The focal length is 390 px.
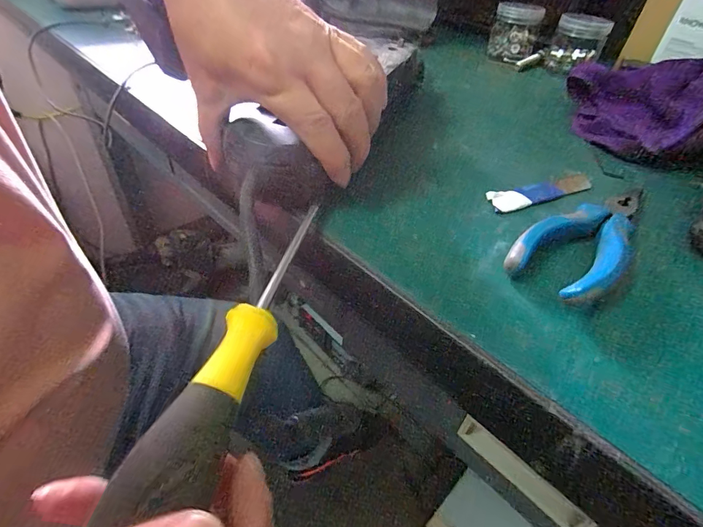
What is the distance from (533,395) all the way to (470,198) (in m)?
0.150

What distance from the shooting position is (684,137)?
309 millimetres

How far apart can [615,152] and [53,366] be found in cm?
46.1

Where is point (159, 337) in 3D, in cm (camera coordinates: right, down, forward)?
(-21.9, 8.5, 43.9)

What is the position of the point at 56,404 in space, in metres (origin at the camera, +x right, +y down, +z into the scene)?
(-0.176, 0.084, 0.231)

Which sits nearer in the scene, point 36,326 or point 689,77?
point 36,326

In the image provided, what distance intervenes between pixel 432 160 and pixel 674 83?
24.3cm

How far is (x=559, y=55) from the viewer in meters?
0.519

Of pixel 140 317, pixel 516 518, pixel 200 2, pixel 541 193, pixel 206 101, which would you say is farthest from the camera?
pixel 516 518

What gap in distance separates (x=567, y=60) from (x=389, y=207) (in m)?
0.439

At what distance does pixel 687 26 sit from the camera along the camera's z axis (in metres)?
0.465

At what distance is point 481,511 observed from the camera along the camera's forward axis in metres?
0.691

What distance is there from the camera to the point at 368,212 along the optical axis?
245 mm

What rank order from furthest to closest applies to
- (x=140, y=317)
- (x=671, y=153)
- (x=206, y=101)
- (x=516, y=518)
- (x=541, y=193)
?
(x=516, y=518), (x=140, y=317), (x=671, y=153), (x=541, y=193), (x=206, y=101)

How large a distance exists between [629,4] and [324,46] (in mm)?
578

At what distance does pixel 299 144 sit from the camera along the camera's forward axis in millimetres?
219

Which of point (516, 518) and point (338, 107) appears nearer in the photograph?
point (338, 107)

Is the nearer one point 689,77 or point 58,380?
point 58,380

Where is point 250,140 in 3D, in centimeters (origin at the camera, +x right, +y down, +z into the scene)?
(-5.8, -7.1, 22.3)

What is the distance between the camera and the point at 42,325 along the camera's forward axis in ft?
0.776

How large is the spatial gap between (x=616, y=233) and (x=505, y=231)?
6.1 cm

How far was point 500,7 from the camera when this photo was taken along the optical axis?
1.781 feet

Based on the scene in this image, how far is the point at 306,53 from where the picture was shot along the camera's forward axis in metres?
0.206
